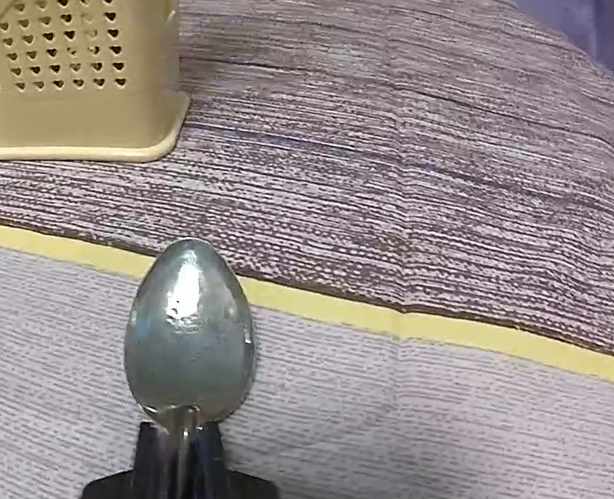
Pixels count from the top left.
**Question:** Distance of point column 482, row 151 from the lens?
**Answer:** Maybe 24.1 cm.

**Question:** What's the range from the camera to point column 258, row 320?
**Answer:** It's about 15.3 cm away.

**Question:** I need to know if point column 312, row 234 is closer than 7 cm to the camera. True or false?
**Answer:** false

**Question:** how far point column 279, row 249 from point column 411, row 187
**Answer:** Close to 7.0 cm.

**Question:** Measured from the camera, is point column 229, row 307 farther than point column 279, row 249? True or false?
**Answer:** false

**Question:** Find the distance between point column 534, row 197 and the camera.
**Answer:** That's 22.0 cm.

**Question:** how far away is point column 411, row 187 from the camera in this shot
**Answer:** 21.2 cm.

